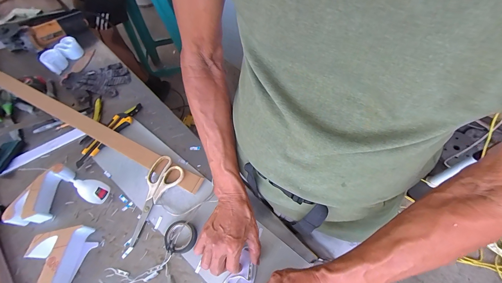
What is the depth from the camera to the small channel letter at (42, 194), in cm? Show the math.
Edge pixels: (14, 224), (70, 169)
True span across the line of sight ~ 17.5 cm
Apparent span = sqrt((70 - 14)**2 + (224 - 169)**2) = 78 px
Focal length ~ 230 px
Distance from the camera = focal length * true span / apparent span = 230 * 17.5 / 78 = 51.6 cm
